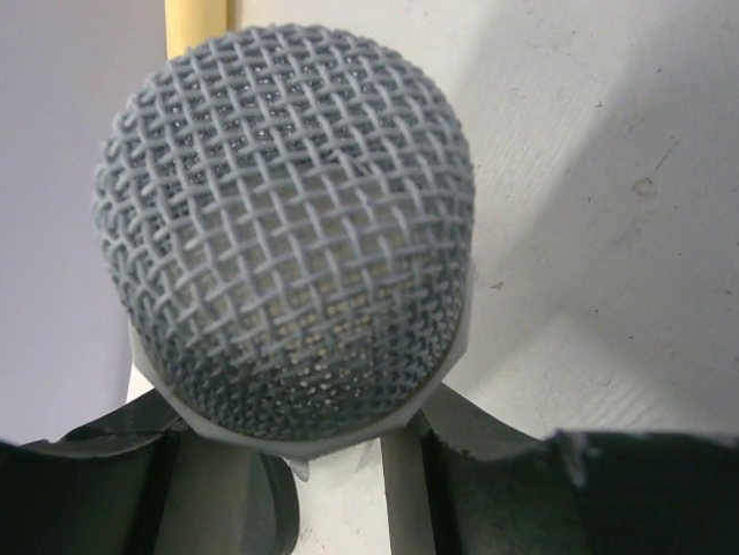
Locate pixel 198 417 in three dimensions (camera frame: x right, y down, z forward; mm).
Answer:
(-27, 22, 76)

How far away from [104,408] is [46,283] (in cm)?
19.7

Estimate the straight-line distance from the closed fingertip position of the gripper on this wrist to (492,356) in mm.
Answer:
71

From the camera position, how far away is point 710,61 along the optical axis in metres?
0.129

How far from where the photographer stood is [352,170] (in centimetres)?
7.2

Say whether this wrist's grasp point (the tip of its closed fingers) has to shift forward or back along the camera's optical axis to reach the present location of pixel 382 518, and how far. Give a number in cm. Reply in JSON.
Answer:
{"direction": "forward", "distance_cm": 9.3}

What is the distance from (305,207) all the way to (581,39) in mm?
122

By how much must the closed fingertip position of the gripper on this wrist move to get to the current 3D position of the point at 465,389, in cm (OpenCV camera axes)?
(5.2, 2.5, 4.8)

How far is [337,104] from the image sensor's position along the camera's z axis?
75 millimetres

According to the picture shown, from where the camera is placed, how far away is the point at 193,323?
0.225ft

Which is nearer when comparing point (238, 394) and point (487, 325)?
point (238, 394)

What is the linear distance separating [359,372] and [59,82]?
0.330 meters

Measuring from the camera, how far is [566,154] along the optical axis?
15.7 cm

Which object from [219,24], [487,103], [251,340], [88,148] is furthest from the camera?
[88,148]

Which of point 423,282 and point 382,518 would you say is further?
point 382,518

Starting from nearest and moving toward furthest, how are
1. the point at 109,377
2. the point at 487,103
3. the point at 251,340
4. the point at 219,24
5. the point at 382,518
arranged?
the point at 251,340 → the point at 487,103 → the point at 382,518 → the point at 219,24 → the point at 109,377

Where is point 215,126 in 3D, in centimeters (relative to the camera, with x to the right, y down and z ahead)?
(-2.3, -2.2, 7.2)

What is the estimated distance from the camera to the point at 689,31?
131 millimetres

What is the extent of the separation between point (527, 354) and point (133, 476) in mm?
145

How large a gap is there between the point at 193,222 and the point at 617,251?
0.127 m

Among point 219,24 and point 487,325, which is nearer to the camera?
point 487,325

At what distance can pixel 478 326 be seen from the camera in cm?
18.8

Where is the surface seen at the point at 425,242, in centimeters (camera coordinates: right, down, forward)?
(0.8, -0.5, 7.3)

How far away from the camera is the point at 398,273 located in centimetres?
7.2

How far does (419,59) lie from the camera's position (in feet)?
0.631

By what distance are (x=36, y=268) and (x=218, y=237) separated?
38.6cm

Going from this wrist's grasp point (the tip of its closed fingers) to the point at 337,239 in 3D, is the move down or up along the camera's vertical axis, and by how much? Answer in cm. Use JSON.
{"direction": "up", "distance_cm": 2.4}
